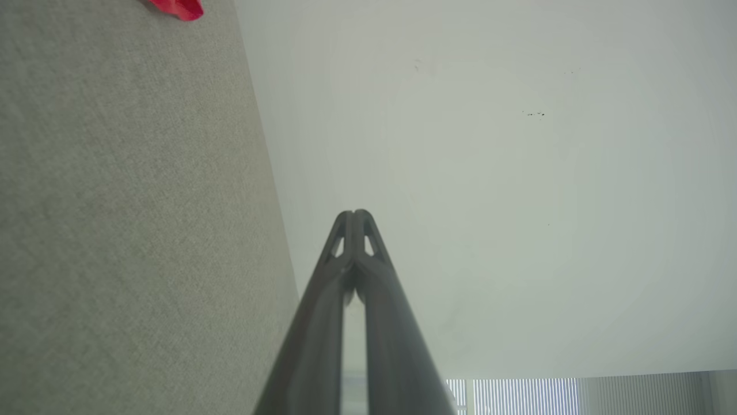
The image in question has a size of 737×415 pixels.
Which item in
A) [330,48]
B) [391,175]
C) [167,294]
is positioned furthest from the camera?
[391,175]

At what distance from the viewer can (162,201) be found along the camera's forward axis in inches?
7.03

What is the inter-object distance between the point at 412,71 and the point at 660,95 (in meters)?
0.50

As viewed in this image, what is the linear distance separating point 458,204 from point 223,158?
1.836ft

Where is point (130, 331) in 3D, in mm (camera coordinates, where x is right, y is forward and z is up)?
(-137, 156, -76)

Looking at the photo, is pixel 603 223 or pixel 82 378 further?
pixel 603 223

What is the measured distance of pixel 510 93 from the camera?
1.813 ft

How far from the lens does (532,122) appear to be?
58.1cm

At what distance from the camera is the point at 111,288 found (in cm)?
14.4

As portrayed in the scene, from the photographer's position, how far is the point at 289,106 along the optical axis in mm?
563

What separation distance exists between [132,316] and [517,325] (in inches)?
37.89

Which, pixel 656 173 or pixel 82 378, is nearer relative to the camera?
pixel 82 378

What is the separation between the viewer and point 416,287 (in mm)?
833

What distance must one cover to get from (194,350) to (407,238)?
0.58 meters

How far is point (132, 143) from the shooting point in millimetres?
156

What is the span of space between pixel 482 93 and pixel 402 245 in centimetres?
41.3

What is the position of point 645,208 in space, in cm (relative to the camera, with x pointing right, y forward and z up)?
(64.9, 63.3, -1.9)

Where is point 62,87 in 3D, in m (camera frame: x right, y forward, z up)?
(-0.138, 0.118, 0.051)

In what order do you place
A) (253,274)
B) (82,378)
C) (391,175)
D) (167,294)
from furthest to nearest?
(391,175), (253,274), (167,294), (82,378)

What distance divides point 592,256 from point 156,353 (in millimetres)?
887

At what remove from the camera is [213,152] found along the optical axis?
0.23 m

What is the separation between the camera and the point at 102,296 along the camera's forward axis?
140mm

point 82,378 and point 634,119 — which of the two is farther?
point 634,119
